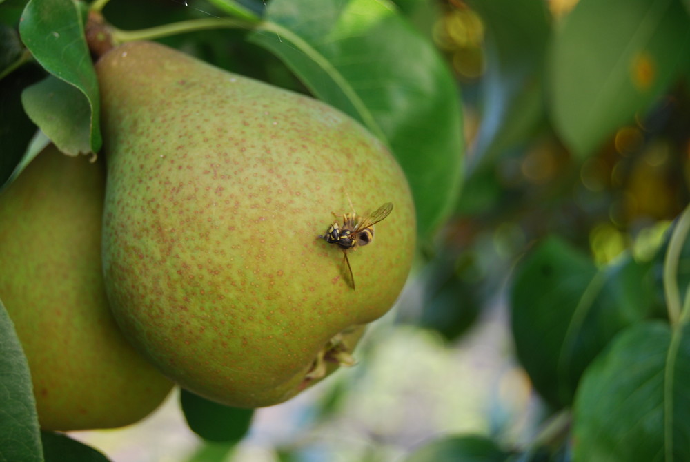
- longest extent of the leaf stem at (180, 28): 1.5 inches
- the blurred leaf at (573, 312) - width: 1.6 inches
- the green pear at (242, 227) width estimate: 2.8 inches
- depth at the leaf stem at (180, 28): 10.5 inches
